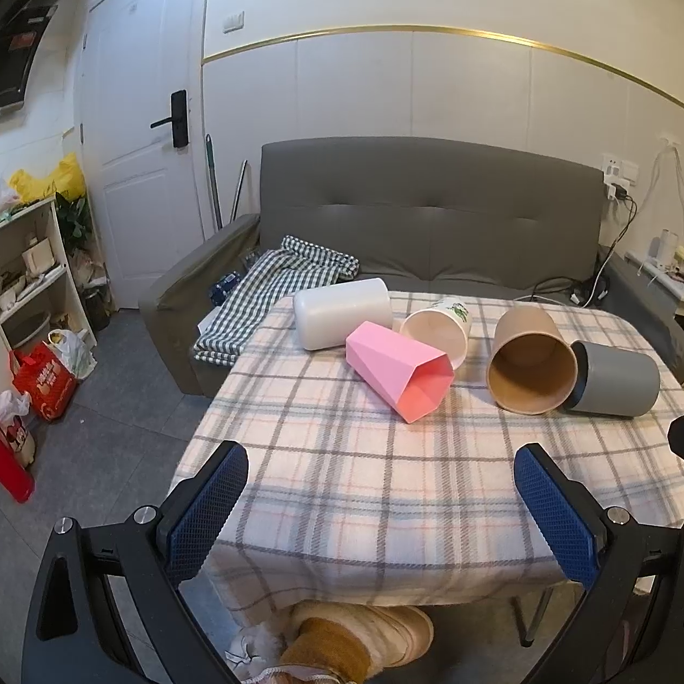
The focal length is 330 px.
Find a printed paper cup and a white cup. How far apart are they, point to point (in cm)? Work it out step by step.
Printed paper cup: at (438, 330), depth ≈ 32.4 cm
White cup: at (342, 319), depth ≈ 34.5 cm
Gap in the image plane ≈ 9.8 cm
Depth gap = 34.5 - 32.4 = 2.1 cm
Distance = sqrt(gap in the image plane^2 + depth gap^2) = sqrt(9.8^2 + 2.1^2) = 10.0 cm
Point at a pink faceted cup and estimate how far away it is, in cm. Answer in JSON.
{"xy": [399, 371], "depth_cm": 26.5}
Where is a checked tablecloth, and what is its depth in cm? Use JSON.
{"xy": [392, 467], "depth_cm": 24.9}
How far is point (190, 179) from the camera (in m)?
1.056
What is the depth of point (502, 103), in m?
0.788
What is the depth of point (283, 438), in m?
0.269
